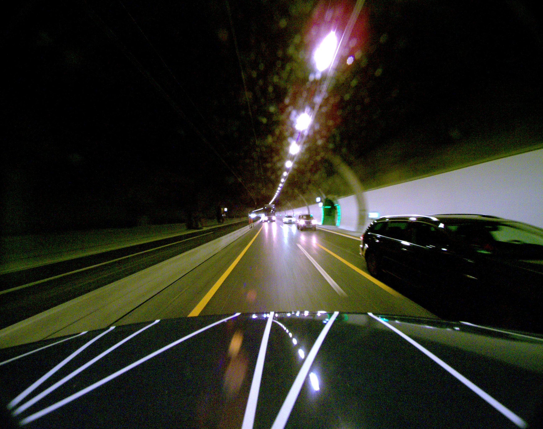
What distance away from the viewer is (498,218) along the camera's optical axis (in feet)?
19.0

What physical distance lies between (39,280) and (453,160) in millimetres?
13670

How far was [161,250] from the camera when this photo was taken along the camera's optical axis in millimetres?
9891

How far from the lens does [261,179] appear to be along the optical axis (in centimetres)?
3522

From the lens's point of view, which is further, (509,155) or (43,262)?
(43,262)

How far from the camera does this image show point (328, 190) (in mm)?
20429

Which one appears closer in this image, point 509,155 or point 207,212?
point 509,155

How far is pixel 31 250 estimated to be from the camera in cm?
766

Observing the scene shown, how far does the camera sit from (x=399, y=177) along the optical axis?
381 inches

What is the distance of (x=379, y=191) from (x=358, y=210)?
3682 mm

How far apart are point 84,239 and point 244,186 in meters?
29.4

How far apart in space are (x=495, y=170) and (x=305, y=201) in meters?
29.2

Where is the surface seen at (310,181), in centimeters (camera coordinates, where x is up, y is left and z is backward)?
(423, -466, -2330)

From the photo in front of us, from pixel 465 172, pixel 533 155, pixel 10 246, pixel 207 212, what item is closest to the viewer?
pixel 533 155

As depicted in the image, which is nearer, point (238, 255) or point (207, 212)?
point (238, 255)

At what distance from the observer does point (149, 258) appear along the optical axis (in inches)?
316

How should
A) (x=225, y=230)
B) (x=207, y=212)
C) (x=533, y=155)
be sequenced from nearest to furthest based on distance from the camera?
(x=533, y=155), (x=225, y=230), (x=207, y=212)

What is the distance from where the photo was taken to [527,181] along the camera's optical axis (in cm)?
509

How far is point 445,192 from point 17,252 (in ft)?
54.6

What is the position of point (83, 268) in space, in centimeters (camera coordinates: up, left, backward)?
(-181, 657, -664)

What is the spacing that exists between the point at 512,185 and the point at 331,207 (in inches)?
756

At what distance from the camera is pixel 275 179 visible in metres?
33.3

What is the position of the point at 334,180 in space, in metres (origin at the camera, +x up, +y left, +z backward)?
(3.27, -5.65, -17.35)
